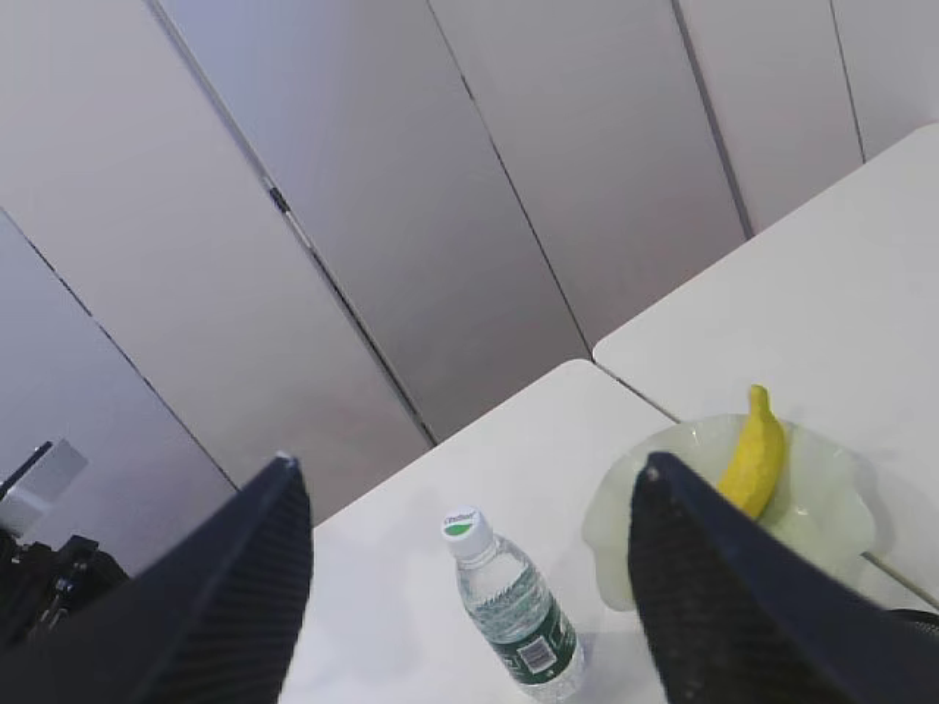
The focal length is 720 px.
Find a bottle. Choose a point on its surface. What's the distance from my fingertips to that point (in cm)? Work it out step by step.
Where the fingertips would meet: pixel (464, 473), depth ≈ 12.1 cm
Bottle: pixel (515, 605), depth ≈ 52.1 cm
Ahead = object depth − fingertip depth = 52.1 − 12.1 = 40.0 cm
Right of the fingertips ≈ 3.3 cm
Down from the fingertips ≈ 17.8 cm
Straight-line distance = √(ahead² + right² + down²) = √(40.0² + 3.3² + 17.8²) = 43.9 cm
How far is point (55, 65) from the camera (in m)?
1.058
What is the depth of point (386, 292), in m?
1.355
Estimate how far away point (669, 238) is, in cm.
154.5
